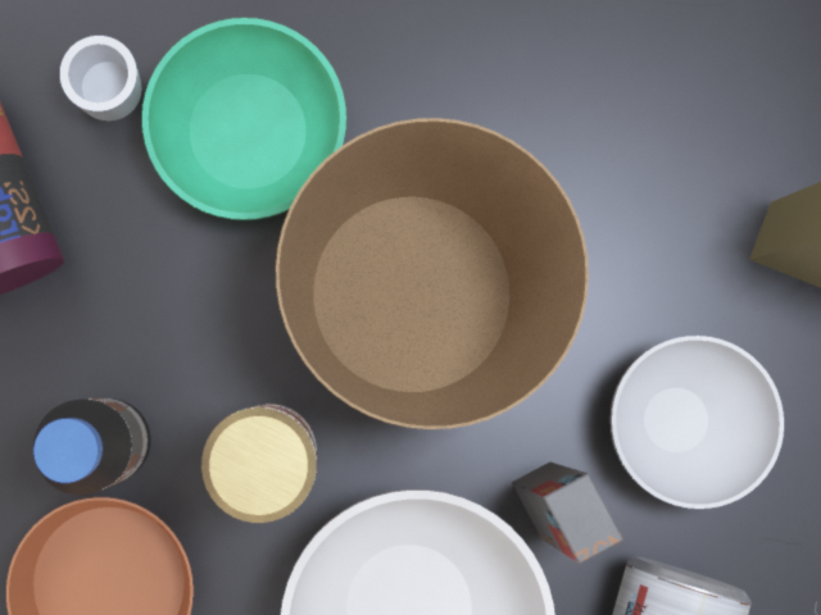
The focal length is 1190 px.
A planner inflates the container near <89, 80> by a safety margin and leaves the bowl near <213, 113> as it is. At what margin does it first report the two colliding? 0.8 centimetres
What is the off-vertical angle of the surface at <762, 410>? 24°
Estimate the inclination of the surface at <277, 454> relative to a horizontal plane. 0°
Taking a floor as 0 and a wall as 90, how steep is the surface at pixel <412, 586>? 0°
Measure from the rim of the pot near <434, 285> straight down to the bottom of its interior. 12.5 centimetres
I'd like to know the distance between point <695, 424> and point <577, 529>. 13.9 centimetres
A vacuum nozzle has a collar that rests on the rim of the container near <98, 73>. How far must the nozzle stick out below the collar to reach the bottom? 3.0 centimetres
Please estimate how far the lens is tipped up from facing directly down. 6°
